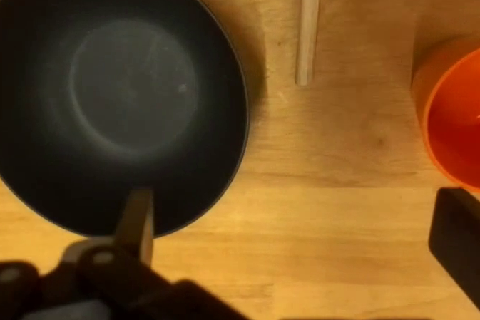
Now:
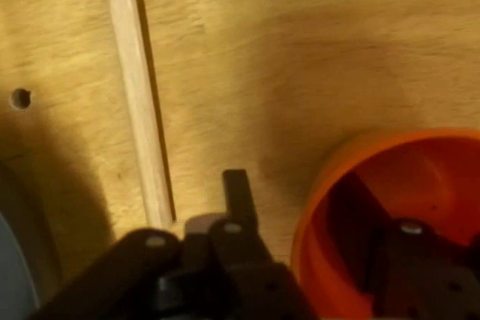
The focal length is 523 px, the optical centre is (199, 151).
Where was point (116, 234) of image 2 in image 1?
[268, 85]
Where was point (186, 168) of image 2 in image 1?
[328, 45]
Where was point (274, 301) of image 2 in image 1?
on the gripper
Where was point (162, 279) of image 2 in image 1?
on the gripper
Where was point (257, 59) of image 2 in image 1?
out of view
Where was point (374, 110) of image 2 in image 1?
[470, 23]
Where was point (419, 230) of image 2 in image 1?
on the gripper
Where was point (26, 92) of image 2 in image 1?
out of view
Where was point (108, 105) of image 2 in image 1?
out of view
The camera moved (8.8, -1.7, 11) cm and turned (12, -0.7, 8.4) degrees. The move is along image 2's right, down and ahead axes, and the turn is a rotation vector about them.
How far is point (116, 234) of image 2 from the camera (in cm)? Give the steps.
Match in image 1: (268, 85)
Lens distortion: small
With the camera's turn undone = (268, 85) rotated by (-12, 0.7, -8.4) degrees = (272, 185)
Disparity in x = 272 - 116 = 156 px
Pixels from centre = 272 - 199 = 73 px
Depth = (focal length * move right - pixels from centre * move ahead) / disparity = (523 * 8.8 - 73 * 11) / 156 = (4602.4 - 803) / 156 = 3799.4 / 156 = 24.4 cm
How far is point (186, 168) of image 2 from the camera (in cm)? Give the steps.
Match in image 1: (328, 45)
Lens distortion: small
With the camera's turn undone = (328, 45) rotated by (-12, 0.7, -8.4) degrees = (323, 138)
Disparity in x = 323 - 186 = 137 px
Pixels from centre = 323 - 199 = 124 px
Depth = (focal length * move right - pixels from centre * move ahead) / disparity = (523 * 8.8 - 124 * 11) / 137 = (4602.4 - 1364) / 137 = 3238.4 / 137 = 23.6 cm
